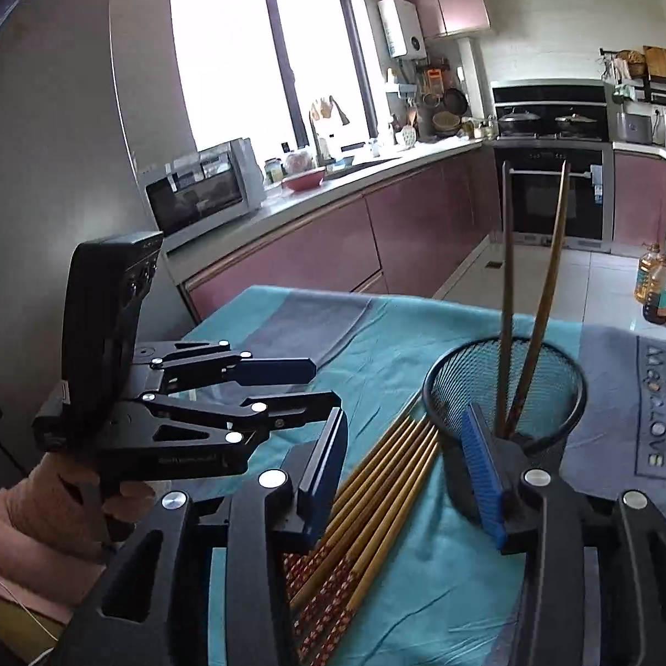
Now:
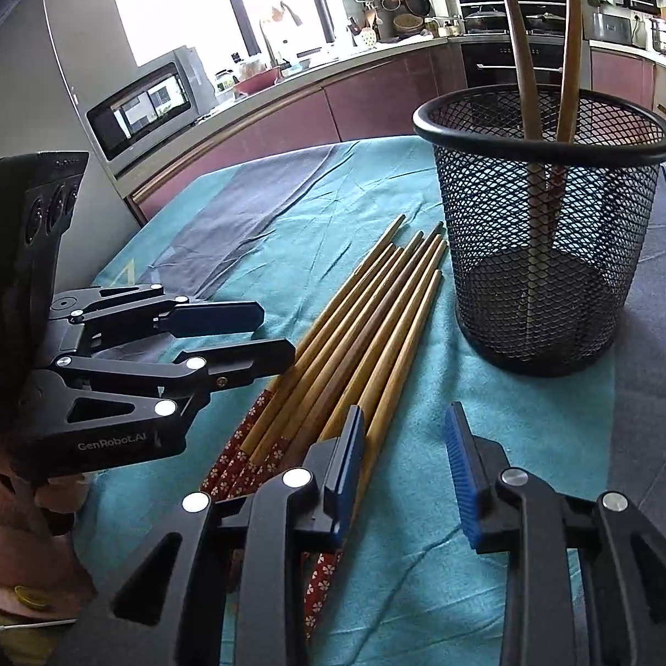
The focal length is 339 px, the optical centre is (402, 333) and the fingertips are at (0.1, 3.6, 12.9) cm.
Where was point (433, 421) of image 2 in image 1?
[420, 547]
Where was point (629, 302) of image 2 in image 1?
[564, 477]
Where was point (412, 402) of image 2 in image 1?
[409, 533]
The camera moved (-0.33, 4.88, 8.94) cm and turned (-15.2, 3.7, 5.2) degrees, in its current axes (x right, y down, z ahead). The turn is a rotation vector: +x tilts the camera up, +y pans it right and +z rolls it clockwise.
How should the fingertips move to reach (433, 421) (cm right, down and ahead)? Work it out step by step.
Match in image 1: (420, 547)
Lens distortion: too large to triangulate
Estimated depth ≈ 12.8 cm
Right of the camera = (x - centre x) · depth / focal length = (433 - 402) · 12.8 / 339 = 1.2 cm
Down from the camera = (y - centre y) · depth / focal length = (421 - 333) · 12.8 / 339 = 3.3 cm
From the fingertips = (right, down, depth) - fingertips = (1.2, 3.3, 12.8) - (0.1, 3.6, 12.9) = (1.1, -0.3, -0.1) cm
Between the fingers? yes
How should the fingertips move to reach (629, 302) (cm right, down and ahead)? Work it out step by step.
Match in image 1: (564, 477)
Lens distortion: large, but it mostly cancels out here
Corrected for the turn = (564, 477) rotated by (15.2, -3.7, -5.2) degrees = (536, 365)
Parallax in x = 536 - 629 = -93 px
Pixels from centre = 536 - 402 = 134 px
Depth = (focal length · move right - pixels from centre · move ahead) / parallax = (339 · (-0.33) - 134 · 8.94) / (-93) = (-111.87 - 1197.96) / (-93) = -1309.83 / (-93) = 14.1 cm
Right of the camera ≈ 11.3 cm
Down from the camera ≈ -1.5 cm
From the fingertips = (right, down, depth) - fingertips = (11.3, -1.5, 14.1) - (0.1, 3.6, 12.9) = (11.2, -5.1, 1.2) cm
Between the fingers? no
